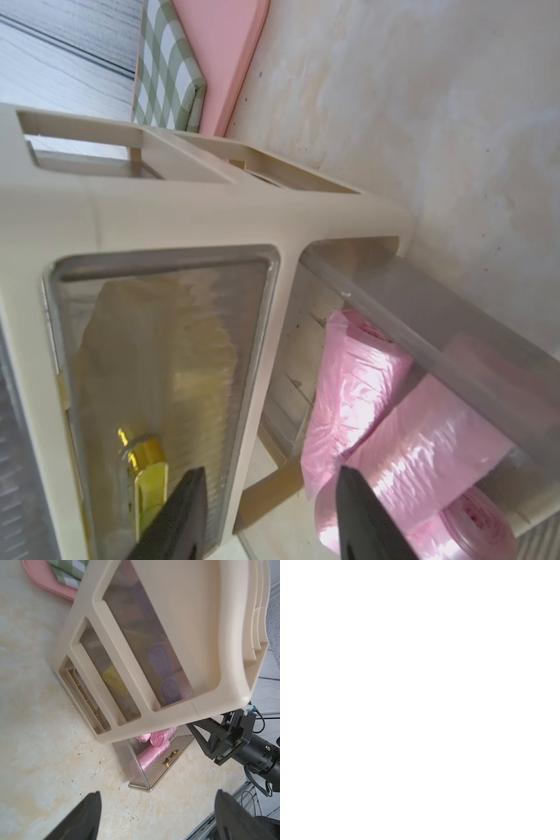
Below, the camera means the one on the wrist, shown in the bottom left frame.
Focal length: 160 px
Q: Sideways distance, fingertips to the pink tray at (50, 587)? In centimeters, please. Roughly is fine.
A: Roughly 18 cm to the left for the pink tray at (50, 587).
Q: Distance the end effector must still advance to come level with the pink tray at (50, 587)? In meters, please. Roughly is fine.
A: The pink tray at (50, 587): 0.28 m.
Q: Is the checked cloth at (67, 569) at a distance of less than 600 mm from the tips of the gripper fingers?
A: yep
